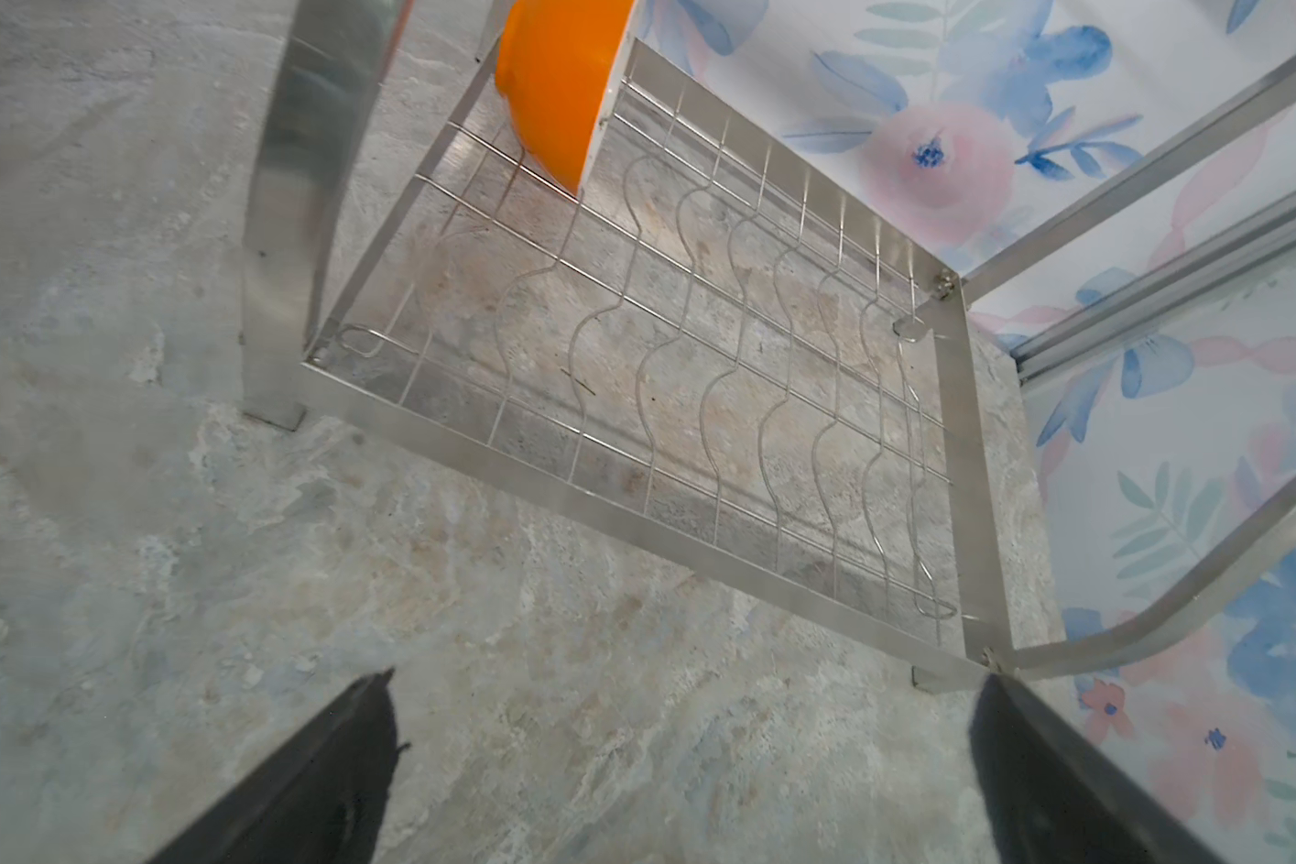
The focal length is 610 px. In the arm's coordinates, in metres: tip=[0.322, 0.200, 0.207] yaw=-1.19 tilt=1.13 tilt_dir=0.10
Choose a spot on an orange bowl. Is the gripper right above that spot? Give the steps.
Orange bowl: at (562, 74)
Going straight down, the gripper lands at: (415, 763)
Error right in the image ≈ -0.013 m (as if seen from straight overhead; perspective puts the point's pixel right of the landing spot)
Error up in the image ≈ 0.250 m
Image right, in the arm's axes = (cos(yaw), sin(yaw)) = (cos(-1.19), sin(-1.19)) = (0.372, -0.928)
Image up, in the arm's axes = (-sin(yaw), cos(yaw)) = (0.928, 0.372)
Move = error right × image right + error up × image up = -0.013 × (0.372, -0.928) + 0.250 × (0.928, 0.372) = (0.227, 0.105) m
Goal = tip + move = (0.322, 0.200) + (0.227, 0.105) = (0.549, 0.305) m
Distance to move = √(0.227² + 0.105²) = 0.250 m
Lined up (within 0.02 m)? 0.250 ≥ 0.02, so no
